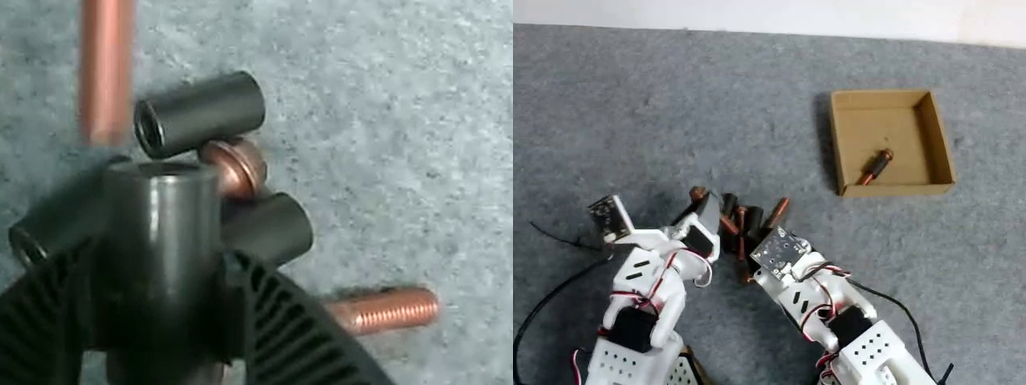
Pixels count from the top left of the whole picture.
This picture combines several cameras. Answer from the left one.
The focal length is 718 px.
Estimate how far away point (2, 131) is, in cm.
18.9
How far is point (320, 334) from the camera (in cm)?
10.1
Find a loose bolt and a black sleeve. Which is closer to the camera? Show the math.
Loose bolt: pixel (376, 309), depth: about 18.1 cm
Black sleeve: pixel (157, 216), depth: about 11.2 cm
Comparison: 11.2 < 18.1
Answer: black sleeve
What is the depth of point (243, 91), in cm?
19.8
